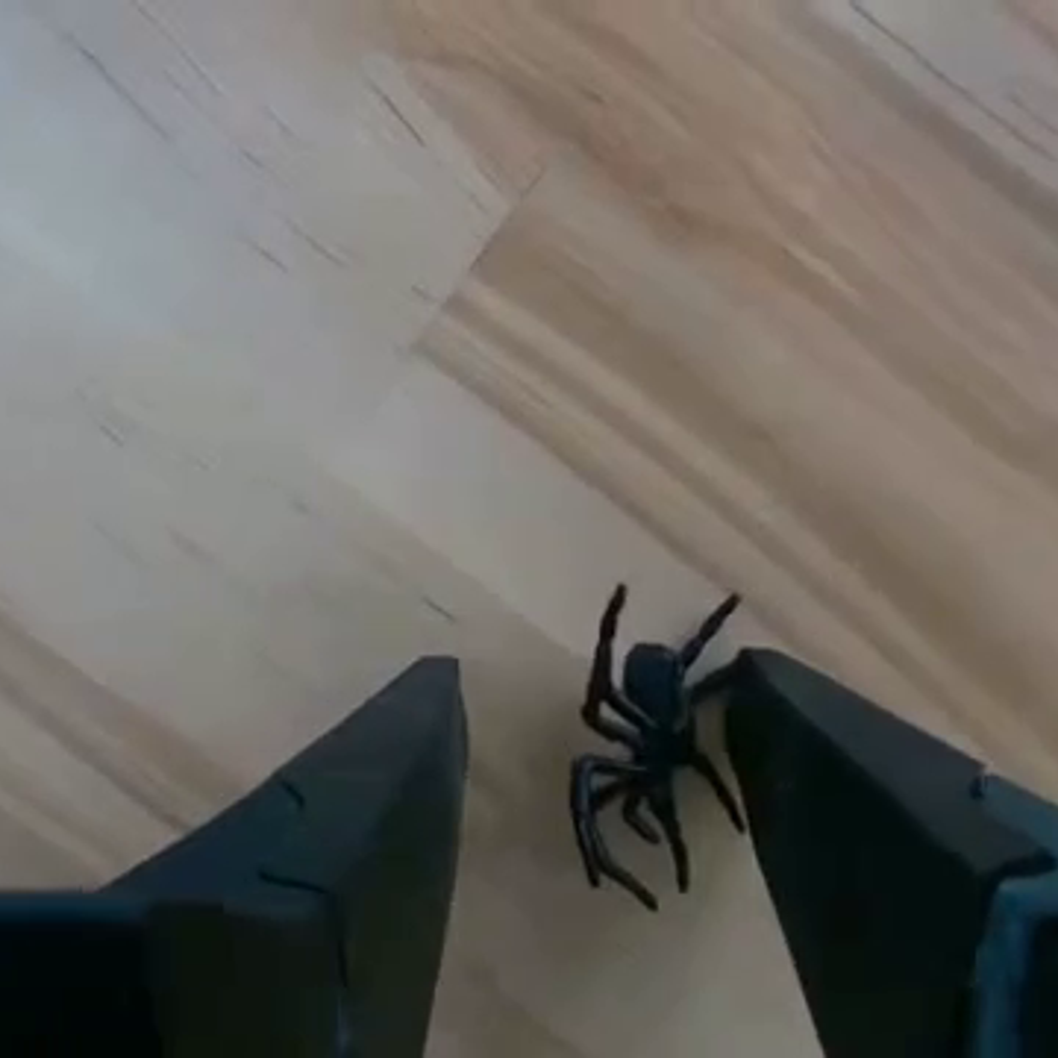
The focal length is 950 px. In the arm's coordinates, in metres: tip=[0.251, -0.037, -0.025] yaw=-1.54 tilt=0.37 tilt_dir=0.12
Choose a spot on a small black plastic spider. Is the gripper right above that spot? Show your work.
Small black plastic spider: pixel (653, 703)
Going straight down, the gripper lands at: (617, 691)
Offset right in the image: about 0.003 m
Offset up in the image: about 0.000 m
Image right, in the arm's axes = (cos(yaw), sin(yaw)) = (cos(-1.54), sin(-1.54)) = (0.031, -1.000)
Image up, in the arm's axes = (-sin(yaw), cos(yaw)) = (1.000, 0.031)
Move = offset right * image right + offset up * image up = 0.003 * (0.031, -1.000) + 0.000 * (1.000, 0.031) = (0.000, -0.003) m
Target = tip + move = (0.251, -0.037) + (0.000, -0.003) = (0.251, -0.040) m
Distance to move = sqrt(0.000^2 + (-0.003)^2) = 0.003 m
Lined up (within 0.02 m)? 0.003 < 0.02, so yes
